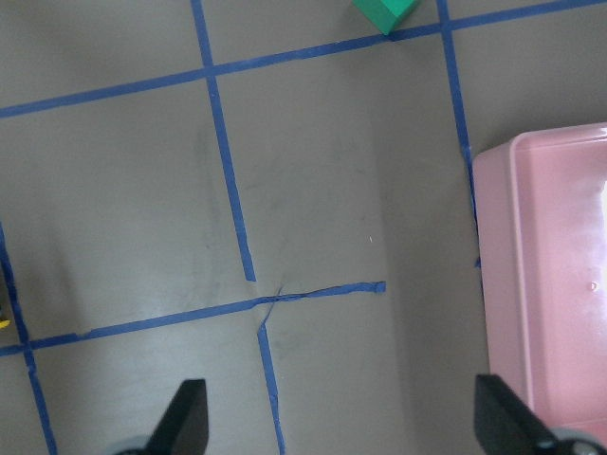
[request] Which object lies further away from the lens, the surface at <485, 442> or the surface at <295, 84>?
Options: the surface at <485, 442> | the surface at <295, 84>
[reply] the surface at <295, 84>
[request] Looking at this photo, what's the depth of the surface at <203, 223>?
Options: 44.2 centimetres | 162.0 centimetres | 105.0 centimetres | 68.1 centimetres
[reply] 44.2 centimetres
[request] what is distance of the surface at <413, 334> to the camera
Options: 67.0 centimetres | 45.4 centimetres | 98.7 centimetres
[reply] 45.4 centimetres
[request] Which of the surface at <27, 279> or the surface at <517, 318> is the shorter distance from the camera?
Options: the surface at <517, 318> | the surface at <27, 279>
[reply] the surface at <517, 318>
[request] The surface at <413, 334> is how far from the surface at <517, 318>?
Options: 23.1 centimetres | 11.4 centimetres
[reply] 11.4 centimetres
[request] Guess how far the surface at <170, 47> is from the lens.
Options: 18.7 centimetres | 42.6 centimetres | 28.2 centimetres
[reply] 42.6 centimetres
[request] Estimate, in the real 3D scene, the distance from the surface at <203, 223> to the surface at <27, 279>.
Options: 35.8 centimetres | 18.8 centimetres
[reply] 18.8 centimetres
